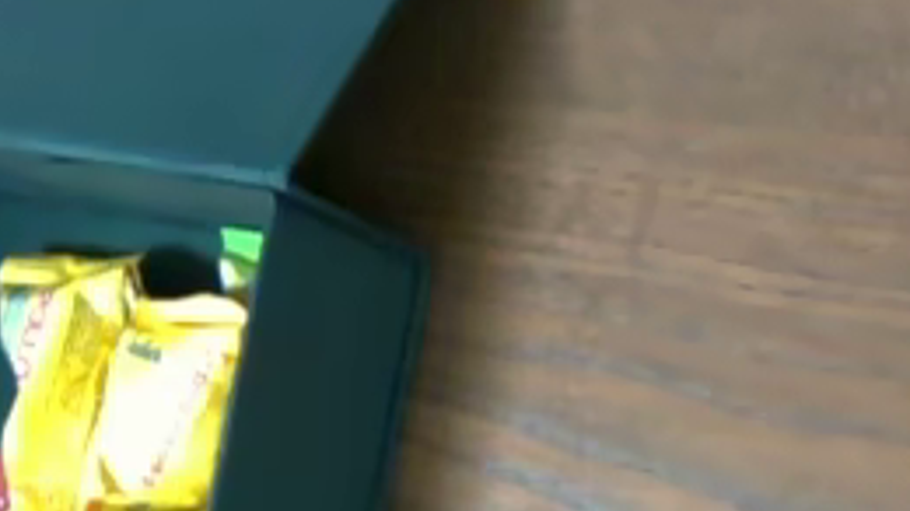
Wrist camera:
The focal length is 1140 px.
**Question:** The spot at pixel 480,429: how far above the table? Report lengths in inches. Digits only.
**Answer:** 0.0

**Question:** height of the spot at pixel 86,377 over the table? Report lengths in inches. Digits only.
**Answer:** 1.1

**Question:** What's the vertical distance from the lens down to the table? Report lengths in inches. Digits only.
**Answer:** 12.5

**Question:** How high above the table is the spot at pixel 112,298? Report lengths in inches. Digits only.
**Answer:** 1.1

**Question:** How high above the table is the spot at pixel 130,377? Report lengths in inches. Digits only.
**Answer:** 1.5

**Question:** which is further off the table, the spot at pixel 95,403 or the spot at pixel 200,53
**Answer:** spot at pixel 200,53

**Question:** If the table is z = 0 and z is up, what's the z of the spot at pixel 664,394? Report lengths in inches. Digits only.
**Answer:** 0.0

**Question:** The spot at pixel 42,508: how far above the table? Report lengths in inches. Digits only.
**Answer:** 1.3

